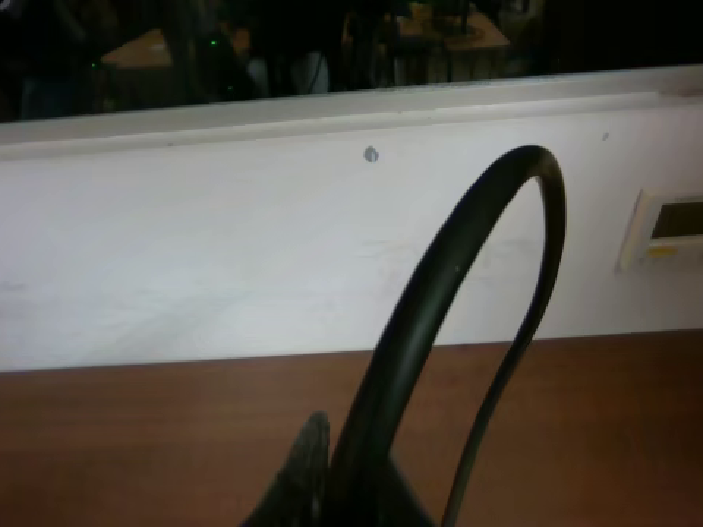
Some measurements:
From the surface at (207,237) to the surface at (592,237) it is 52.1cm.
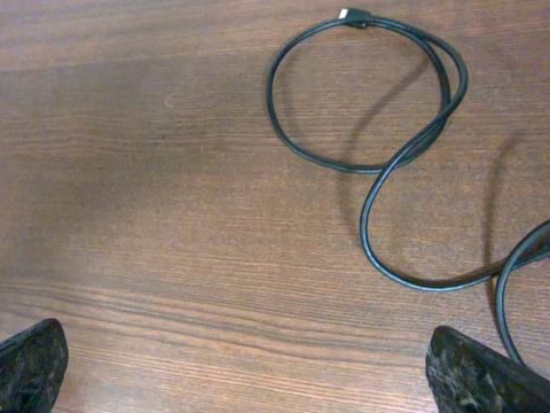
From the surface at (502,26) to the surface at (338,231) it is 22.4cm.
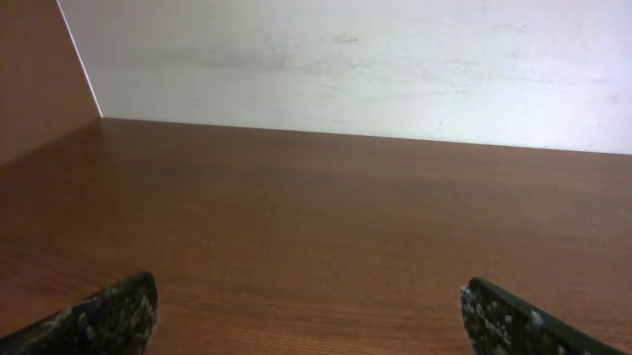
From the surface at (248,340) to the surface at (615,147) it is 69.4cm.
